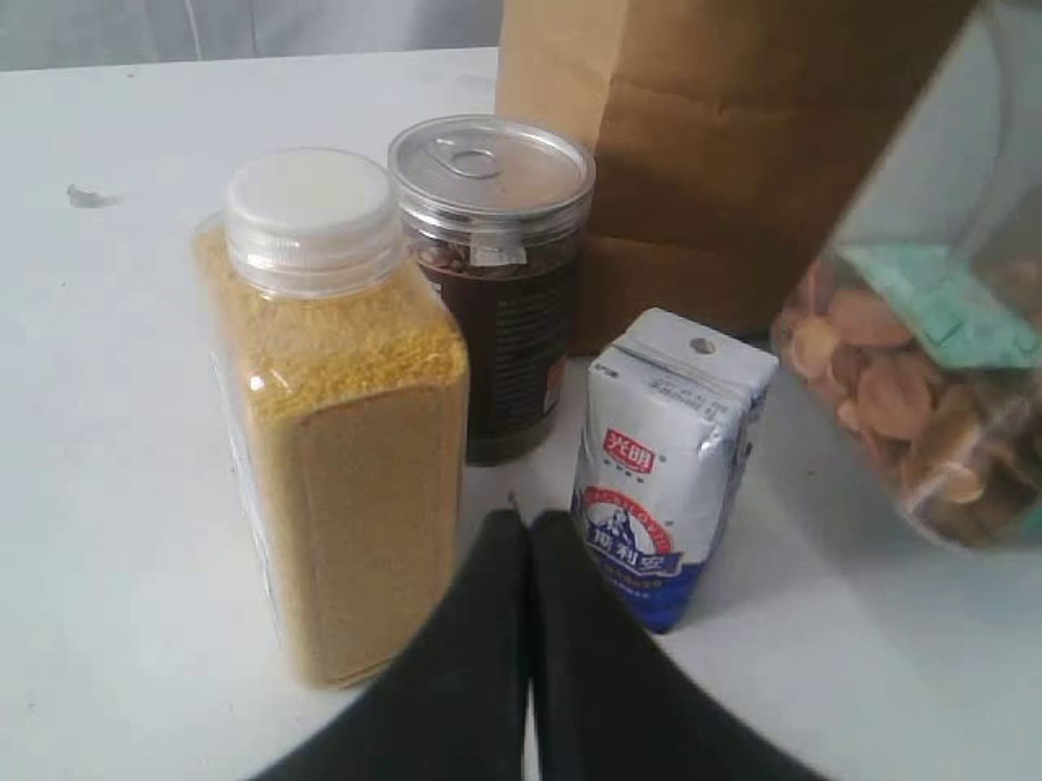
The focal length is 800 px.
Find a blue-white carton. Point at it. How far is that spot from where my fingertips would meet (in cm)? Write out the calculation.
Where the fingertips would meet: pixel (530, 567), depth ≈ 12.0 cm
Blue-white carton: pixel (671, 472), depth ≈ 22.8 cm
Forward = object depth - fingertip depth = 22.8 - 12.0 = 10.8 cm
Right of the fingertips ≈ 4.2 cm
Down from the fingertips ≈ 0.2 cm
Distance = √(forward² + right² + down²) = √(10.8² + 4.2² + 0.2²) = 11.6 cm
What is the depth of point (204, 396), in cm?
34.9
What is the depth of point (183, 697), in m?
0.243
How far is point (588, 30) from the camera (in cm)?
29.0
